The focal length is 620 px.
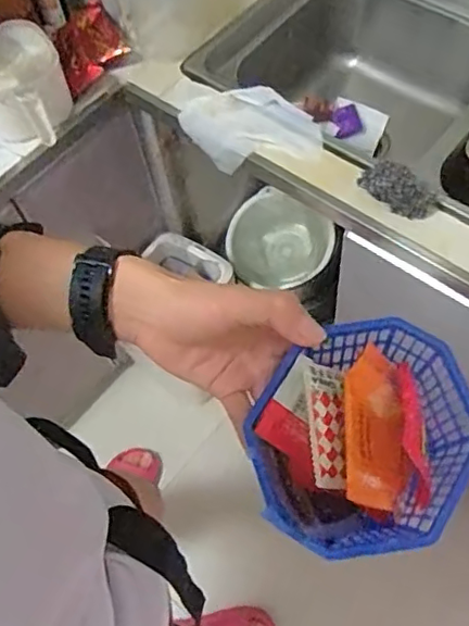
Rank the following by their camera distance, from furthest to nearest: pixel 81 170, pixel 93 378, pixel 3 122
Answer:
pixel 93 378
pixel 81 170
pixel 3 122

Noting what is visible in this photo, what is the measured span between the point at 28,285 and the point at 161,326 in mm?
107

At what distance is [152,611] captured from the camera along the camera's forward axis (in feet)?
1.496

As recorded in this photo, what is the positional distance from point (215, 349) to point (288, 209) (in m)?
1.037

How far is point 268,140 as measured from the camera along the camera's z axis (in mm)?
888

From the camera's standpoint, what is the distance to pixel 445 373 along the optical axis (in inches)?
12.87

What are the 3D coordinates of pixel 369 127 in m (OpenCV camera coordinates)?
(0.258, -0.352, 1.181)

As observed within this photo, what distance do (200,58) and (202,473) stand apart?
3.018ft

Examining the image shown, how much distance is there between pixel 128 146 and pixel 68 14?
0.321 meters

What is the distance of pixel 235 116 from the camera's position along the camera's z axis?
0.933 metres

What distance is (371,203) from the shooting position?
32.57 inches

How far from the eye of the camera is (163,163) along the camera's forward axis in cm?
116.6

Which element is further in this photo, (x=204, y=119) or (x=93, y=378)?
(x=93, y=378)

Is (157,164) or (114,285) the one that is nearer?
(114,285)

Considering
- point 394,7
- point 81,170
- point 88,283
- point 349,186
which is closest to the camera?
point 88,283

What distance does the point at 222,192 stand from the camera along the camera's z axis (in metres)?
1.462

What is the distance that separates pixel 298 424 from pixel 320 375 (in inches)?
1.14

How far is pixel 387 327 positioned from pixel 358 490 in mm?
89

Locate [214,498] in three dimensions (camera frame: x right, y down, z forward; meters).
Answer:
(-0.048, 0.444, 1.462)

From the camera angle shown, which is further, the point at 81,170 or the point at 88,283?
the point at 81,170

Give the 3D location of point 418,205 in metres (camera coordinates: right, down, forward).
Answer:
(0.239, -0.138, 0.798)

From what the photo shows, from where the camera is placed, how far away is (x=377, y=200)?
0.820 m

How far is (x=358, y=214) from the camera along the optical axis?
0.828m
